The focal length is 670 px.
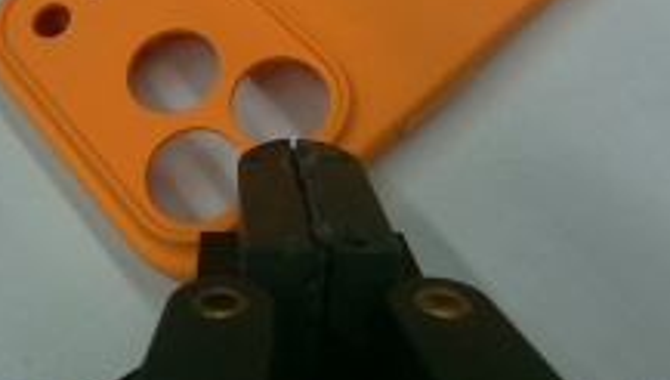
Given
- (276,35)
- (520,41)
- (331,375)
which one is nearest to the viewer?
(331,375)

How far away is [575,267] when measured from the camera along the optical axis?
0.377 ft

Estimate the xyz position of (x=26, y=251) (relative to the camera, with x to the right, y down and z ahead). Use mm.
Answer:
(-56, 11, 116)

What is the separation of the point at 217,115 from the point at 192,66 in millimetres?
16

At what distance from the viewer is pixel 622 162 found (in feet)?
0.395

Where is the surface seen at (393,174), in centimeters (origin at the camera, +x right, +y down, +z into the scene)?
(0.9, -0.3, 11.5)

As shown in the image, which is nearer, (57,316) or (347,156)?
(347,156)

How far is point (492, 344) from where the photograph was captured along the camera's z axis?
6.6 centimetres

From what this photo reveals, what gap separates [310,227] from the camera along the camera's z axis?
7.7 centimetres

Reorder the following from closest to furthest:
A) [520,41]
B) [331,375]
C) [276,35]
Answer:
[331,375] < [276,35] < [520,41]

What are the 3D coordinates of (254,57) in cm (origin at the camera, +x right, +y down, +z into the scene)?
(-1.3, -2.1, 10.3)

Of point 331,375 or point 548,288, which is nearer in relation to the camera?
point 331,375

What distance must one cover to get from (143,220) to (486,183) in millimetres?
59

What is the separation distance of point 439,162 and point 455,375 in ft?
0.206

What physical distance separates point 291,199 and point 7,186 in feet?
0.223

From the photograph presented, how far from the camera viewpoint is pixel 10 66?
116 millimetres

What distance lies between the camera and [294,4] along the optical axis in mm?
109

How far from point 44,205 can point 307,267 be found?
0.222 feet

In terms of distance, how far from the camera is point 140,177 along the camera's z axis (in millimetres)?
100

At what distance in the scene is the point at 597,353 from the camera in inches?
4.37

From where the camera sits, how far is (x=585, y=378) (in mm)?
110

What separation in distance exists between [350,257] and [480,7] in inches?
2.19

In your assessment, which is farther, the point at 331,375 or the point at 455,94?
the point at 455,94
